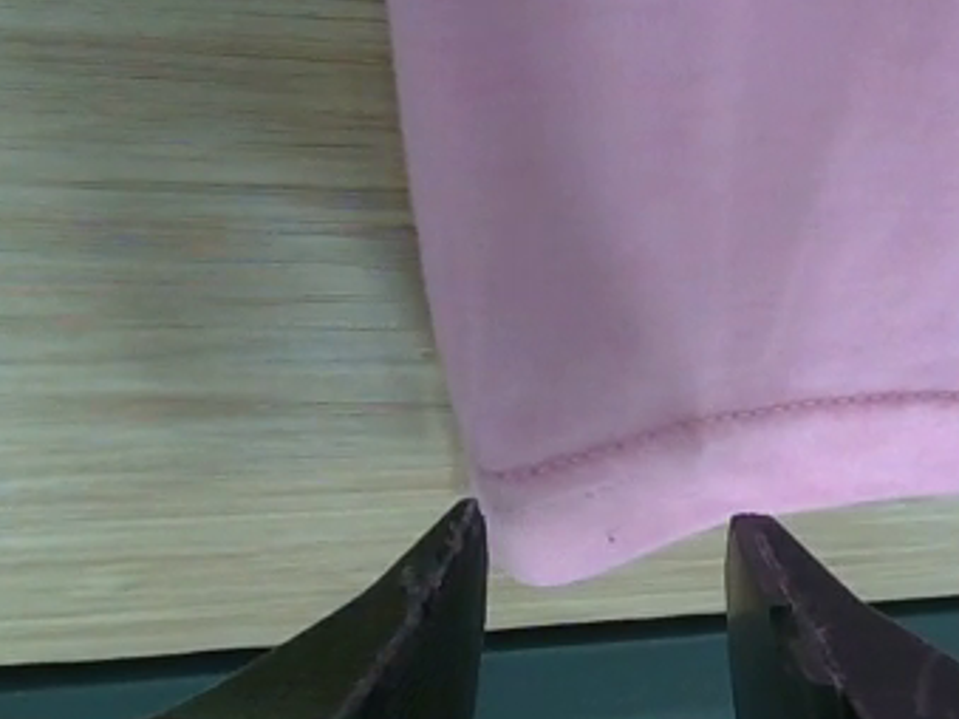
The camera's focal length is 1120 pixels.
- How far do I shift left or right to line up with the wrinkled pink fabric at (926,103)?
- Right by 4 cm
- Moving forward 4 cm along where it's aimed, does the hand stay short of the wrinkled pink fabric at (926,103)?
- No
